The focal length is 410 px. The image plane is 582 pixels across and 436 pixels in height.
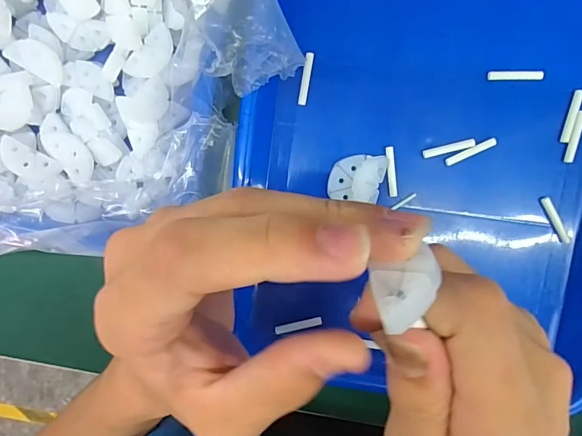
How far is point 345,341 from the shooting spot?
118mm

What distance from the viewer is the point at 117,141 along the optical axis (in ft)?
0.899

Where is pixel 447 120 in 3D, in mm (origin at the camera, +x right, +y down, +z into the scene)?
(104, -64, 272)

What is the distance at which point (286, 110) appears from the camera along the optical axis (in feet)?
0.917

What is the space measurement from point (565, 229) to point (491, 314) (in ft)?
0.680

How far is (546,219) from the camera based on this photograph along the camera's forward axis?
0.275 meters

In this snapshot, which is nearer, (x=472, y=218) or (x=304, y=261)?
(x=304, y=261)

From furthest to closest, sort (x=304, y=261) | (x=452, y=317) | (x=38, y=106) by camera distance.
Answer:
(x=38, y=106) → (x=452, y=317) → (x=304, y=261)

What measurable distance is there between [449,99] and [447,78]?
0.014m

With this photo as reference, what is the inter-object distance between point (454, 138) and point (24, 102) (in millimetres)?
279

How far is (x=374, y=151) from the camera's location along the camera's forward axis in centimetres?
27.9

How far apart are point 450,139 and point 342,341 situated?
0.658 ft

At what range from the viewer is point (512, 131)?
27.1 cm

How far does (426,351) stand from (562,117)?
23.1 centimetres

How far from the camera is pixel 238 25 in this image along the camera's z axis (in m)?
0.186

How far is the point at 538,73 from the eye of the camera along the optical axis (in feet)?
0.864

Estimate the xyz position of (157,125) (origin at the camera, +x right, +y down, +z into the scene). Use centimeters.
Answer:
(-8.6, -6.0, 26.5)

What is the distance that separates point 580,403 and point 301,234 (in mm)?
279

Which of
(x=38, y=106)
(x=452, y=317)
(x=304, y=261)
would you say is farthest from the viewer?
(x=38, y=106)

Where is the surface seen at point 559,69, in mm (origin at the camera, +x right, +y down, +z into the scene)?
(174, -96, 266)

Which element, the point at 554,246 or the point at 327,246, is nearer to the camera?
the point at 327,246

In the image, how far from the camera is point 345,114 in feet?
0.911
